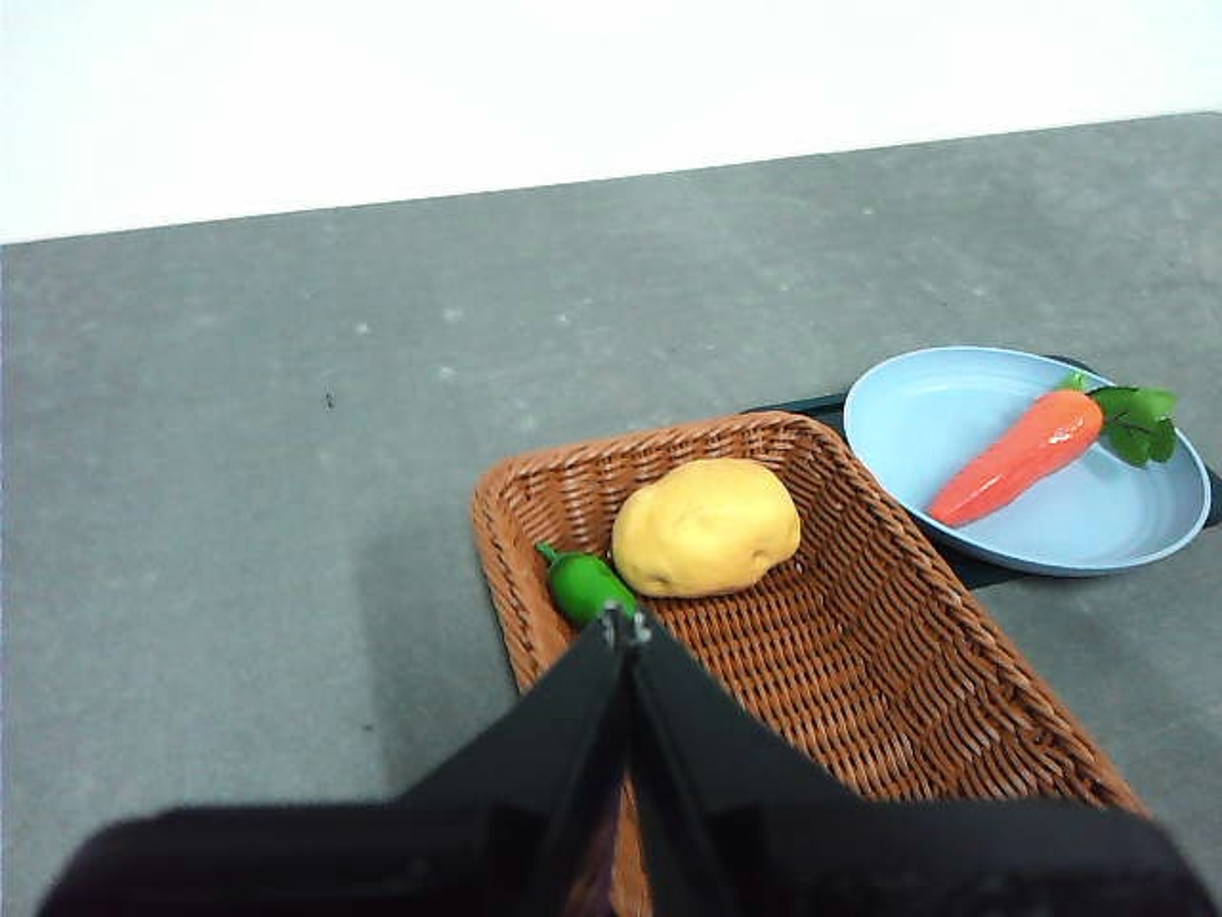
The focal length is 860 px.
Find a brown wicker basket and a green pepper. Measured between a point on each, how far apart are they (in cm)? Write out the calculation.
Brown wicker basket: at (860, 650), depth ≈ 40.7 cm
Green pepper: at (583, 583), depth ≈ 39.2 cm
Gap across the image ≈ 13.3 cm
Depth gap = 40.7 − 39.2 = 1.5 cm
Straight-line distance = √(gap across the image² + depth gap²) = √(13.3² + 1.5²) = 13.4 cm
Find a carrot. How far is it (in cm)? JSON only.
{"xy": [1058, 428], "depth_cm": 49.5}
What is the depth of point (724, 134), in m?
0.824
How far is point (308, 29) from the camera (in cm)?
64.6
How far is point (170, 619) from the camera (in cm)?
42.1
